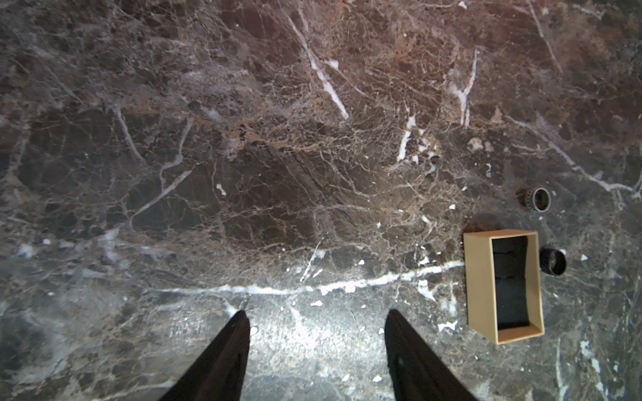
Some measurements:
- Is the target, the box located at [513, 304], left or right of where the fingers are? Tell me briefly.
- Measured against the claw, the box lies right.
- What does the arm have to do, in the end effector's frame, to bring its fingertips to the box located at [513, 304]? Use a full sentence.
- Move 16.4 cm to the right, 7.1 cm down and 6.5 cm forward.
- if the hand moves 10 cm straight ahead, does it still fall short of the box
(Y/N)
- N
